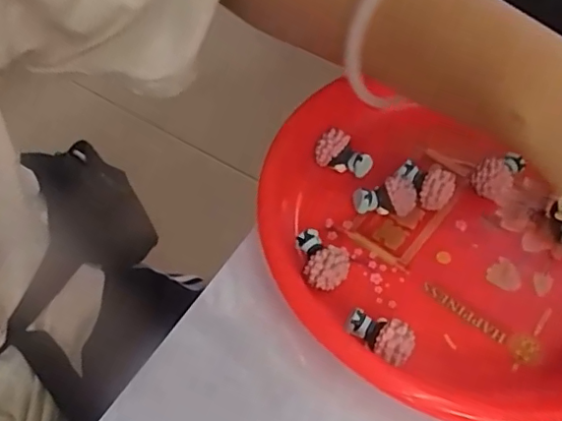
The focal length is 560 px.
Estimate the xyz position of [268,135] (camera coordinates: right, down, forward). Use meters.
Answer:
(-0.029, -0.173, 1.283)

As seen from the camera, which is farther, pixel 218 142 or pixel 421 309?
pixel 218 142

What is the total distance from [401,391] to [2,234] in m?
0.214

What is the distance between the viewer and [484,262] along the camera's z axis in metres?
0.267

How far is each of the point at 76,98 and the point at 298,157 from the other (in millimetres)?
1273

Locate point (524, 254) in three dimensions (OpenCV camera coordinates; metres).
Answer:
(0.118, 0.021, 0.271)

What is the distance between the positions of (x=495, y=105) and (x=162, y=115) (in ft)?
4.107

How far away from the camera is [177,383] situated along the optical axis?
0.235 metres

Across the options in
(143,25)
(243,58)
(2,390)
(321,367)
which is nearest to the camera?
(321,367)

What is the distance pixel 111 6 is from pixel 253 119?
1.050m

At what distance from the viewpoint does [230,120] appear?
4.279ft

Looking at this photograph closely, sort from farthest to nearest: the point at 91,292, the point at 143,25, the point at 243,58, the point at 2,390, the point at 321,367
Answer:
the point at 243,58 → the point at 91,292 → the point at 2,390 → the point at 143,25 → the point at 321,367

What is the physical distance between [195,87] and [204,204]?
28.1 centimetres

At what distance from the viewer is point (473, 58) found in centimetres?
18.3

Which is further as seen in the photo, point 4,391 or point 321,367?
point 4,391

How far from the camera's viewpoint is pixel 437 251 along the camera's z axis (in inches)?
10.65

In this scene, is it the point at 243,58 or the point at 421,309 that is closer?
the point at 421,309

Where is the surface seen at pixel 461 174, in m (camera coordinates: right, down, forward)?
(0.096, -0.019, 0.297)

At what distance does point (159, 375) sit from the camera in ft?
0.775

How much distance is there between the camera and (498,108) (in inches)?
6.87

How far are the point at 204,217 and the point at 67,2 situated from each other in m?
1.154

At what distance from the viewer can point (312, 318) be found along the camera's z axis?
224 millimetres

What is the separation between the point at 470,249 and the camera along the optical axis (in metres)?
0.270
